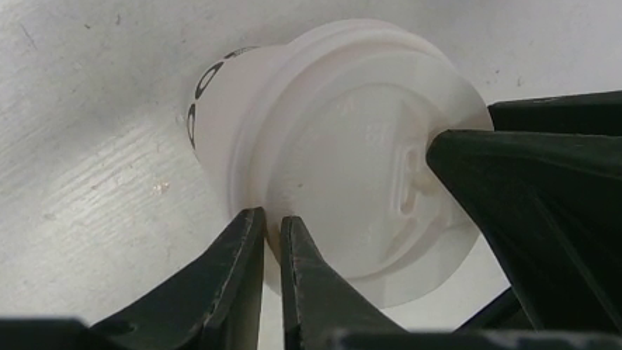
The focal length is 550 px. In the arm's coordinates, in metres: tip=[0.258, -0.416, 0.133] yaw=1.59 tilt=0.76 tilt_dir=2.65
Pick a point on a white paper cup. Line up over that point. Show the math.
White paper cup: pixel (315, 127)
Where the gripper would land: (173, 141)
Gap right in the picture ≈ 0.012 m
Gap up in the picture ≈ 0.026 m
Picture right, in the arm's axes = (cos(yaw), sin(yaw)) = (cos(1.59), sin(1.59)) = (-0.019, 1.000)
Picture up, in the arm's axes = (-sin(yaw), cos(yaw)) = (-1.000, -0.019)
Move = gap right * picture right + gap up * picture up = 0.012 * (-0.019, 1.000) + 0.026 * (-1.000, -0.019) = (-0.026, 0.012) m
Goal = tip + move = (0.258, -0.416) + (-0.026, 0.012) = (0.232, -0.404) m
Distance to move = sqrt((-0.026)^2 + 0.012^2) = 0.029 m
Already lined up (within 0.02 m)? 0.029 >= 0.02, so no
